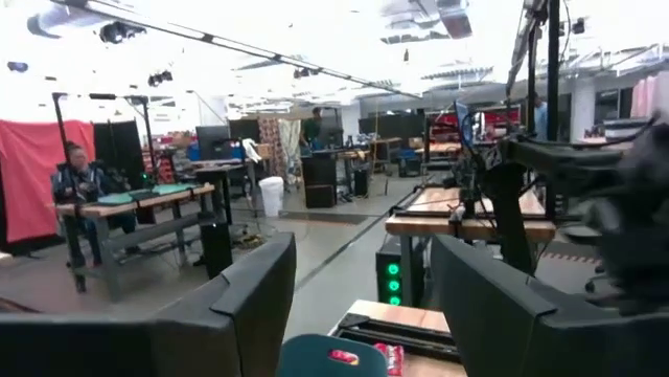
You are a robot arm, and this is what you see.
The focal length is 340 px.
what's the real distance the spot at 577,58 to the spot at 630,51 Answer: 0.64m.
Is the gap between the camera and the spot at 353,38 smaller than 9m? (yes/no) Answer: Yes.
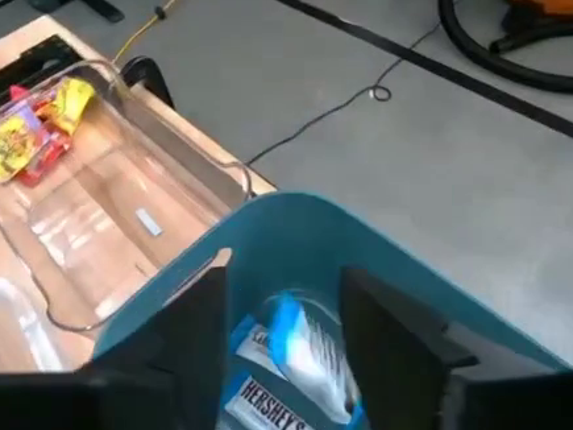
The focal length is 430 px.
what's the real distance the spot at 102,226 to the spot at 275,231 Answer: 0.22m.
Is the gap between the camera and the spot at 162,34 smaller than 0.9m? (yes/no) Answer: No.
